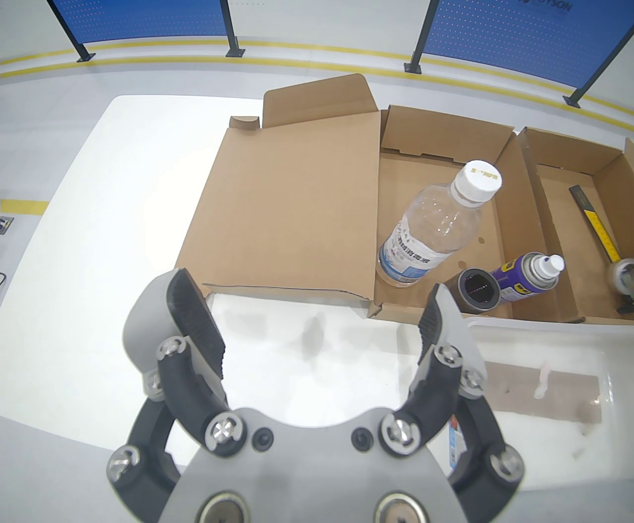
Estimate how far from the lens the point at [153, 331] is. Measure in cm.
8.0
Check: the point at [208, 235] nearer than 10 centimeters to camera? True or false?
False
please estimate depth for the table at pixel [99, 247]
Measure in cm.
34.3
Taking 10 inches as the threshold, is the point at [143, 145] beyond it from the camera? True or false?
True
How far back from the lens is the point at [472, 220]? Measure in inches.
7.6
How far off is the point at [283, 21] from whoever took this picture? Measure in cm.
170.4
